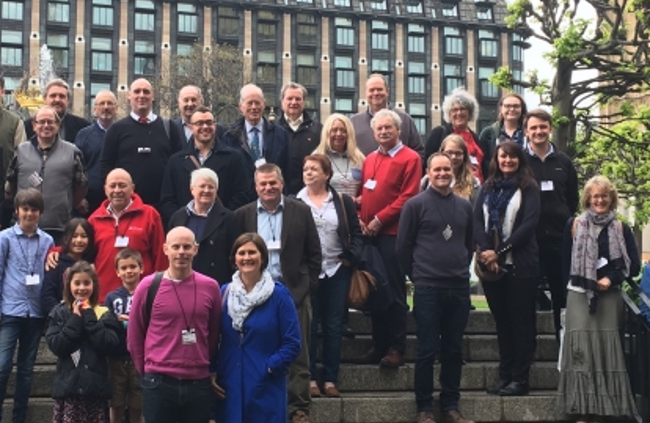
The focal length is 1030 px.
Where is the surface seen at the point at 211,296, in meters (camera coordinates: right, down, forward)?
(-0.73, 0.54, 6.54)

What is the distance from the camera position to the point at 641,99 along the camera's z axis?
5385cm

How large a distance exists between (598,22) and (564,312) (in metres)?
11.8

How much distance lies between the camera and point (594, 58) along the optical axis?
55.4 feet

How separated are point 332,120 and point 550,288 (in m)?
2.47

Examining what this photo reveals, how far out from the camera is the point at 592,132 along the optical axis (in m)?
22.3

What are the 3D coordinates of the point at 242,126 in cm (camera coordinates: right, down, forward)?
(-75, -77, 927)

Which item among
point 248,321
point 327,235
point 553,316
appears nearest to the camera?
point 248,321

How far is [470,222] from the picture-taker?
8261mm

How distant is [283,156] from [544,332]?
3.04 m

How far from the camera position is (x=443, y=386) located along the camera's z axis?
8.20 m

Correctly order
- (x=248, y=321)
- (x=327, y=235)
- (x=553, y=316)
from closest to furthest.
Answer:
(x=248, y=321) < (x=327, y=235) < (x=553, y=316)

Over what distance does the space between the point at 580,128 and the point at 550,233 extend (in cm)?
2063

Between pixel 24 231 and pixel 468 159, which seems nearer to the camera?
pixel 24 231

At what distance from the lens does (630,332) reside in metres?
8.46

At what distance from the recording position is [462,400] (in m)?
8.50

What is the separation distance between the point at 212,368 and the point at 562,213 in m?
3.61

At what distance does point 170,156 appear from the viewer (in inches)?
348

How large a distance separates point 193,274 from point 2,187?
2831 millimetres

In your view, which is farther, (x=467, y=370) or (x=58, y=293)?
(x=467, y=370)

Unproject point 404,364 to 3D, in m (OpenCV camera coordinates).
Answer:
(0.67, 1.30, 8.97)

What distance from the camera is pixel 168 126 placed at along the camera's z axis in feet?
30.1
